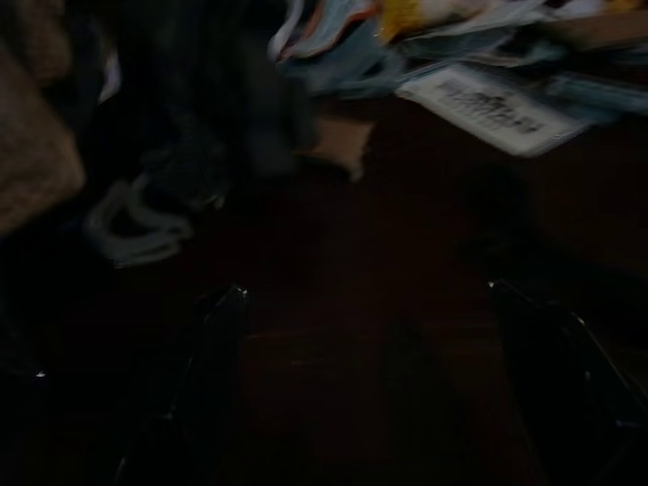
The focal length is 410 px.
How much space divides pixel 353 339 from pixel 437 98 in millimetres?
196

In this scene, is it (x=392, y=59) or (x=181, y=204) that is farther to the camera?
(x=392, y=59)

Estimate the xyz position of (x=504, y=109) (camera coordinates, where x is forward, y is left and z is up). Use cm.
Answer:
(26.6, -11.4, 8.3)

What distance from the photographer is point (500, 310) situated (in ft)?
0.327

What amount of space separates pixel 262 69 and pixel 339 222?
0.079 meters

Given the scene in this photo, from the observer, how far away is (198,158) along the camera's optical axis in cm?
19.5

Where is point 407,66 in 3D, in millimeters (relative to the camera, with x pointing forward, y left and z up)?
(319, -62, 133)

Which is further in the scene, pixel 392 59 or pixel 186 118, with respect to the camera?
pixel 392 59

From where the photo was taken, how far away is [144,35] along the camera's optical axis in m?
0.185

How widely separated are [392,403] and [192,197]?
138 millimetres

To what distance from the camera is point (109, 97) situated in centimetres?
19.9

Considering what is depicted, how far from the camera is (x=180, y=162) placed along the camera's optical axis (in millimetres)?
198

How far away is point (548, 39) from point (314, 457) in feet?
1.013

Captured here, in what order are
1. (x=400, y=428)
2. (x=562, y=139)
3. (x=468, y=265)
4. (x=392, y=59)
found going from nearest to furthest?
1. (x=400, y=428)
2. (x=468, y=265)
3. (x=562, y=139)
4. (x=392, y=59)

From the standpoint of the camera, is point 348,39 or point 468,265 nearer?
point 468,265

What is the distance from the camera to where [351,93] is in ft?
0.988

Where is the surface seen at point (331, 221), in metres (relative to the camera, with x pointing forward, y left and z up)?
(0.208, -0.002, 0.009)

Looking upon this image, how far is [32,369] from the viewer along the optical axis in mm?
153

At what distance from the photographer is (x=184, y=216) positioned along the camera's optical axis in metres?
0.214

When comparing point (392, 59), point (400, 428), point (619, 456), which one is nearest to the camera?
point (619, 456)

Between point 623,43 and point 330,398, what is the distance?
11.88 inches

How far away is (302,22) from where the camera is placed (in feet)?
1.229

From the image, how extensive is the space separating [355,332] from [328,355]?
0.047 feet
